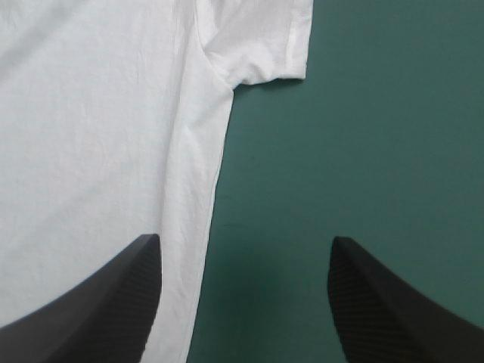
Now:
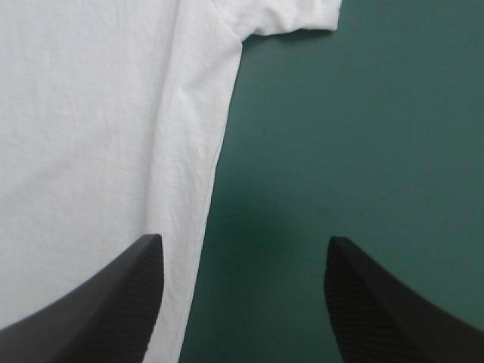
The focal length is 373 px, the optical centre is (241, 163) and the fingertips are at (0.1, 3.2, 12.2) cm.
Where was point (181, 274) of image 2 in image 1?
[189, 275]
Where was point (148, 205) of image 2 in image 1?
[162, 219]
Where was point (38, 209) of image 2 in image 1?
[74, 227]
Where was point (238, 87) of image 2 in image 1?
[231, 125]
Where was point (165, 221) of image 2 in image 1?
[175, 233]
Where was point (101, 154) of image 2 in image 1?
[125, 180]
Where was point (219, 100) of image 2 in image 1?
[217, 135]
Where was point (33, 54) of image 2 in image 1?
[72, 106]
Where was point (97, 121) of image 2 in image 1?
[121, 155]
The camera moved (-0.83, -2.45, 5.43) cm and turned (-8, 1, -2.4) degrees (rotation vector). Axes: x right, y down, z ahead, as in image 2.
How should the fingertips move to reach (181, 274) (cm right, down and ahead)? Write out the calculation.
Match in image 1: (189, 275)
Lens distortion: small
Corrected for the turn = (189, 275) rotated by (8, -1, 2.4) degrees = (181, 218)
Disparity in y = 218 - 274 = -56 px
Pixels from centre = 218 - 163 = 55 px
Depth = (focal length * move down - pixels from centre * move ahead) / disparity = (373 * (-2.45) - 55 * 5.43) / (-56) = (-913.85 - 298.65) / (-56) = -1212.5 / (-56) = 21.7 cm
Right of the camera = (x - centre x) * depth / focal length = (181 - 241) * 21.7 / 373 = -3.5 cm
Down from the camera = (y - centre y) * depth / focal length = (274 - 163) * 21.7 / 373 = 6.5 cm
From the fingertips = (right, down, depth) - fingertips = (-3.5, 6.5, 21.7) - (0.1, 3.2, 12.2) = (-3.6, 3.3, 9.5) cm
Between the fingers? no
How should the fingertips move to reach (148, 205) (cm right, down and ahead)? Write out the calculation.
Match in image 1: (162, 219)
Lens distortion: small
Corrected for the turn = (162, 219) rotated by (8, -1, 2.4) degrees = (155, 163)
Disparity in y = 163 - 205 = -42 px
Pixels from centre = 163 - 163 = 0 px
Depth = (focal length * move down - pixels from centre * move ahead) / disparity = (373 * (-2.45) - 0 * 5.43) / (-42) = (-913.85 - 0) / (-42) = -913.85 / (-42) = 21.8 cm
Right of the camera = (x - centre x) * depth / focal length = (148 - 241) * 21.8 / 373 = -5.4 cm
Down from the camera = (y - centre y) * depth / focal length = (205 - 163) * 21.8 / 373 = 2.5 cm
From the fingertips = (right, down, depth) - fingertips = (-5.4, 2.5, 21.8) - (0.1, 3.2, 12.2) = (-5.5, -0.7, 9.6) cm
Between the fingers? no
